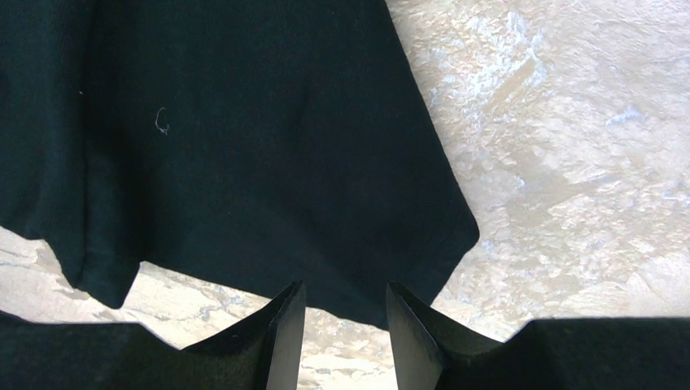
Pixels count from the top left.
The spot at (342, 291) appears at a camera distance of 7.8 inches.
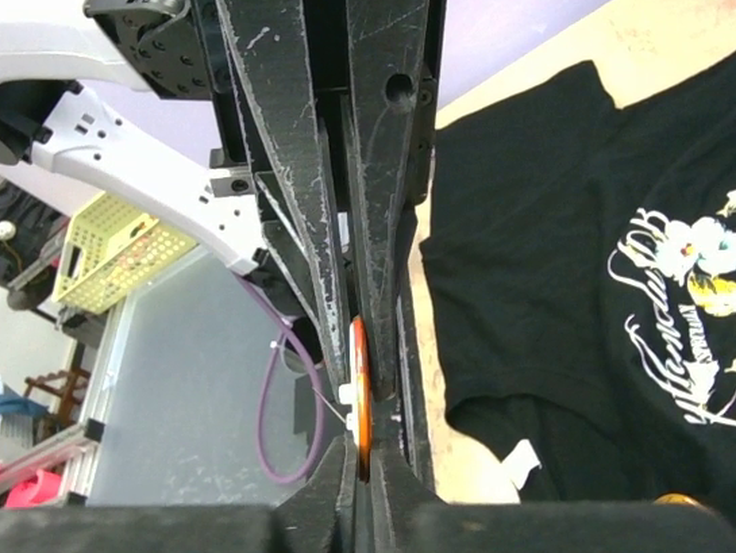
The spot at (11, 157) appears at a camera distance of 17.5 inches.
